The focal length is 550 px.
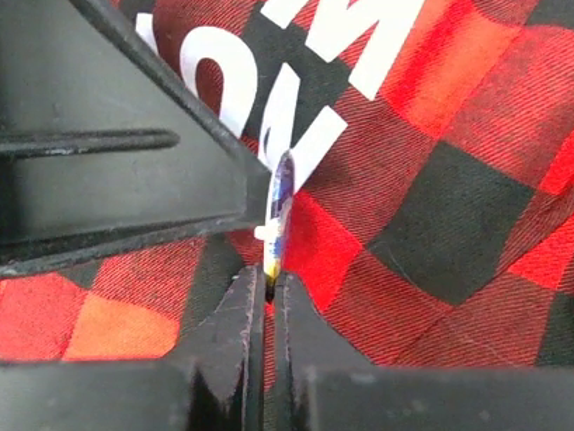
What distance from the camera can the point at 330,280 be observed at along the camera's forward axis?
0.163m

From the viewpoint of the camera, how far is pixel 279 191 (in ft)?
0.461

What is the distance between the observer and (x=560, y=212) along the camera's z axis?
0.471 feet

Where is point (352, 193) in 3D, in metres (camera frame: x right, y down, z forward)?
(0.019, -0.007, 0.162)

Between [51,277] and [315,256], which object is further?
[51,277]

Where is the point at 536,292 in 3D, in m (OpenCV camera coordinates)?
(0.066, 0.020, 0.144)

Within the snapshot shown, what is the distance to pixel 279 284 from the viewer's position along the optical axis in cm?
13.3

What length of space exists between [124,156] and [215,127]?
2.3 cm

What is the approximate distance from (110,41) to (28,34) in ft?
0.053

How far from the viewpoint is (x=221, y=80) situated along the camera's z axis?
0.553ft

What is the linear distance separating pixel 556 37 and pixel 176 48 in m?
0.109

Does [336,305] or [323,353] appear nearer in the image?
[323,353]

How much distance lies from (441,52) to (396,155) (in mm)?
32

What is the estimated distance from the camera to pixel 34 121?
0.365 ft

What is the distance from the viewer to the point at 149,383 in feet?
0.130

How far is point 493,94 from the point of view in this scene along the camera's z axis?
148 millimetres

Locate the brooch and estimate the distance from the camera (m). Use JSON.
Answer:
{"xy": [279, 214], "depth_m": 0.140}

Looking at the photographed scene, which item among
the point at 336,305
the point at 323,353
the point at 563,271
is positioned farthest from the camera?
the point at 336,305
